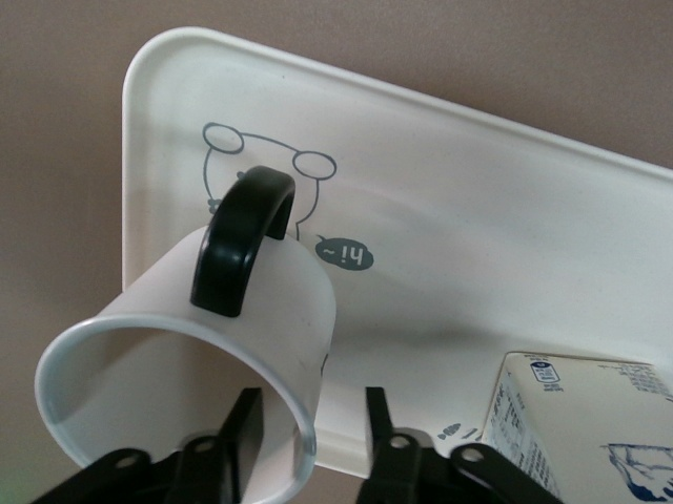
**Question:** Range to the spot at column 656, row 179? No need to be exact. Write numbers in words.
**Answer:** one hundred sixty-five millimetres

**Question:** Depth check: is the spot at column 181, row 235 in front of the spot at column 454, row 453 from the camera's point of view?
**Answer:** no

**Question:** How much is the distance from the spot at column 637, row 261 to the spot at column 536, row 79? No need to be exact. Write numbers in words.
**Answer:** ninety-five millimetres

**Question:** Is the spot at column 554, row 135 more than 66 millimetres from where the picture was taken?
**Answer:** yes

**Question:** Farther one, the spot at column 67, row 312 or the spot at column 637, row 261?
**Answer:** the spot at column 67, row 312

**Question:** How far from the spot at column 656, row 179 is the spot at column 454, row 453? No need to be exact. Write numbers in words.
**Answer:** one hundred forty-two millimetres

